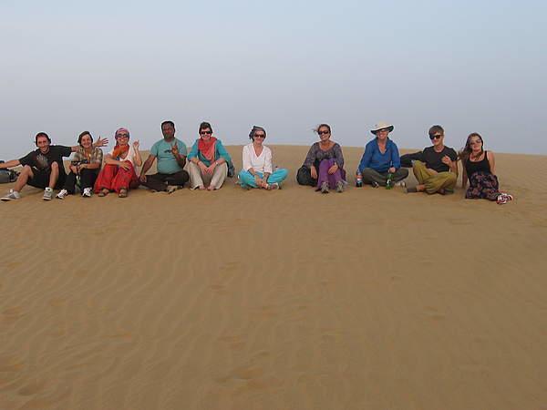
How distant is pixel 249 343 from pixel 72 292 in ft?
7.35

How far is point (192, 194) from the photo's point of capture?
9508 mm

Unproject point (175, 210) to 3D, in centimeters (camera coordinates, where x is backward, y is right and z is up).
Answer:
(-848, -156, -8)

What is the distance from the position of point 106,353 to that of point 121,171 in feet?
19.0

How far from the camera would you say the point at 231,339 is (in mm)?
4281

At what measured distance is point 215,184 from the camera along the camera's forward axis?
9.86 m

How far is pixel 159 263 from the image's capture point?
6.20 metres

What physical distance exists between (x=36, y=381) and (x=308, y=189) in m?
6.70

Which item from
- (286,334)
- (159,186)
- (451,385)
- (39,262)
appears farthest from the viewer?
(159,186)

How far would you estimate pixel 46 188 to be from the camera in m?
9.58

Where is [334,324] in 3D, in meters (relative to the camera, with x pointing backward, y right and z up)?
(-4.47, 0.51, -1.00)

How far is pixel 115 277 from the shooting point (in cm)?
580

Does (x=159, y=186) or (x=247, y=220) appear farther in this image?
(x=159, y=186)

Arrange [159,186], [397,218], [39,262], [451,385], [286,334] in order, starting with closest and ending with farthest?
[451,385], [286,334], [39,262], [397,218], [159,186]

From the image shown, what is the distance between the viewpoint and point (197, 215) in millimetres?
8109

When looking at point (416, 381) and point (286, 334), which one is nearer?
point (416, 381)

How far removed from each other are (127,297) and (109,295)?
0.20m

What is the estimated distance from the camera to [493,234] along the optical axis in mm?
6922

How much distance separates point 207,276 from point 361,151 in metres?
16.5

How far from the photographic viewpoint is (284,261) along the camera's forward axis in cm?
612

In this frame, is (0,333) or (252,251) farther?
(252,251)

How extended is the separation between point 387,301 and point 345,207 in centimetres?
359

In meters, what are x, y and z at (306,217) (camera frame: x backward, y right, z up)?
(-7.86, 0.49, -0.18)
